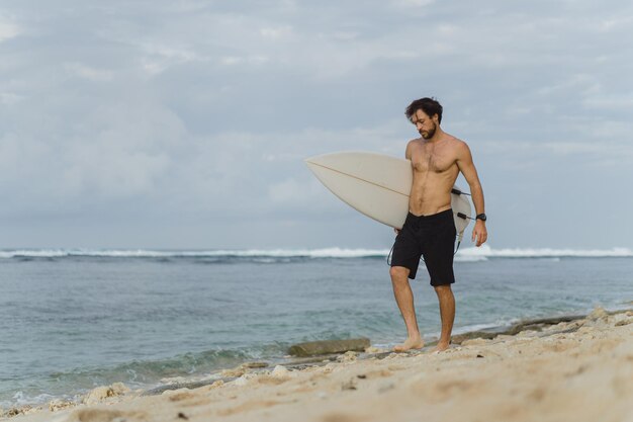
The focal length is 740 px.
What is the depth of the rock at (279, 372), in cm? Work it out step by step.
Opposite edges: (271, 371), (290, 371)
Actual size ~ 11.6 cm
Size in pixels = 290 - 271 = 19 px
Distance from the camera = focal length * actual size / size in pixels = 740 * 11.6 / 19 = 451.8 cm
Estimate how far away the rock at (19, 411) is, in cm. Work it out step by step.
Opposite edges: (1, 414), (33, 407)
Actual size ~ 23.7 cm
Size in pixels = sqrt((33 - 1)**2 + (414 - 407)**2) = 33 px
Distance from the camera = focal length * actual size / size in pixels = 740 * 23.7 / 33 = 531.5 cm
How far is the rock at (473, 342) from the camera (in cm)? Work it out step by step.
Opposite edges: (462, 342), (490, 340)
Actual size ~ 27.6 cm
Size in pixels = sqrt((490 - 462)**2 + (342 - 340)**2) = 28 px
Distance from the camera = focal length * actual size / size in pixels = 740 * 27.6 / 28 = 729.4 cm
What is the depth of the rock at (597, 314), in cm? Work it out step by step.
Opposite edges: (586, 317), (607, 312)
Actual size ~ 27.3 cm
Size in pixels = sqrt((607 - 586)**2 + (317 - 312)**2) = 22 px
Distance from the camera = focal length * actual size / size in pixels = 740 * 27.3 / 22 = 918.3 cm
